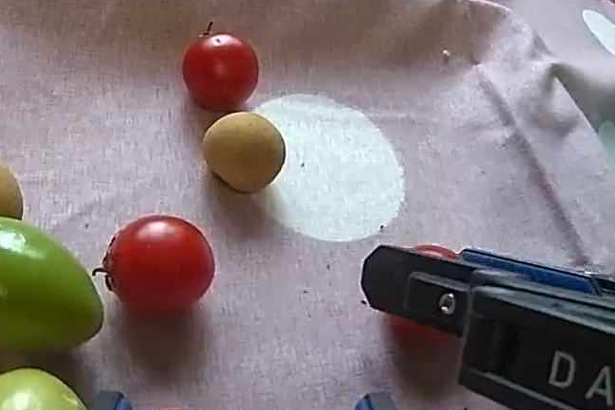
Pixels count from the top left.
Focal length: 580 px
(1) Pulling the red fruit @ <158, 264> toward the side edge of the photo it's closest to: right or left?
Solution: left
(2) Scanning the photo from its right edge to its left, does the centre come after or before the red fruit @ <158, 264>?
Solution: before
